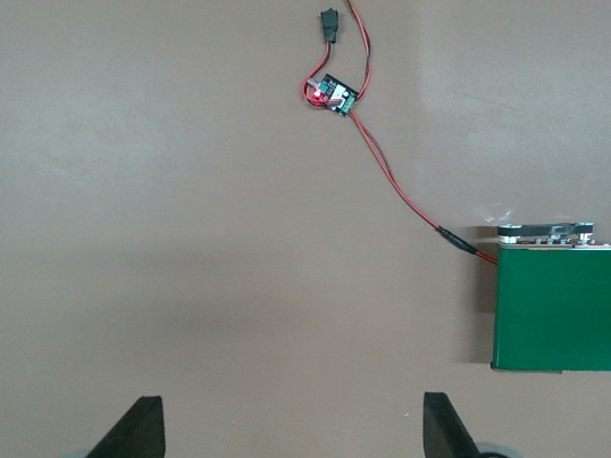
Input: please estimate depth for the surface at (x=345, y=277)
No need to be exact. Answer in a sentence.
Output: The range from the camera to the surface at (x=345, y=277) is 0.59 m.
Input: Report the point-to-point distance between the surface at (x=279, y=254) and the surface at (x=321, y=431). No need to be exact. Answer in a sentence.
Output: Going straight from the surface at (x=279, y=254) to the surface at (x=321, y=431) covers 0.26 m.
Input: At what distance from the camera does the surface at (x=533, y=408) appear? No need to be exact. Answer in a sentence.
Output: The distance from the camera to the surface at (x=533, y=408) comes out to 0.59 m.
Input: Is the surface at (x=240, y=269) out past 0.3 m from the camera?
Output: Yes.
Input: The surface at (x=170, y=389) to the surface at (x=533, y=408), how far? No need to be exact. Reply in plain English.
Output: Straight-line distance, the surface at (x=170, y=389) to the surface at (x=533, y=408): 0.52 m.
